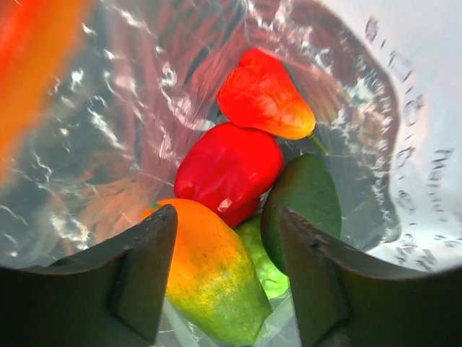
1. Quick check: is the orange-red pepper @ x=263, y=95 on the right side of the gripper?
yep
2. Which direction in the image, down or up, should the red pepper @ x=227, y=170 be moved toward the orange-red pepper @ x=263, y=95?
up
